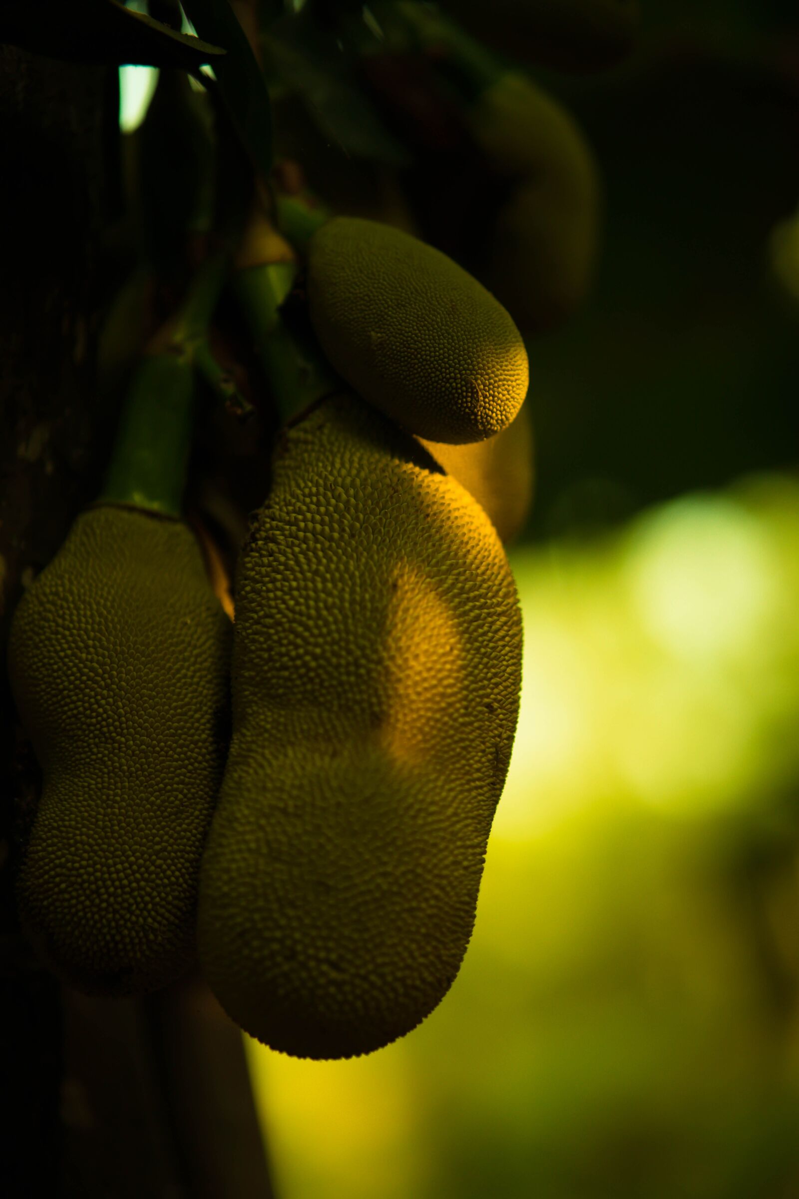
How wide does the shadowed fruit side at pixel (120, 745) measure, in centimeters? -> 8.3
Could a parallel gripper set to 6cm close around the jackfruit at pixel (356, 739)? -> No
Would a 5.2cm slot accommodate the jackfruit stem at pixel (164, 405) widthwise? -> Yes
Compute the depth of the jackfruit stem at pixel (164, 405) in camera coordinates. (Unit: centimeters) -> 66.1
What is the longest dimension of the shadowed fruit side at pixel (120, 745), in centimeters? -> 21.0
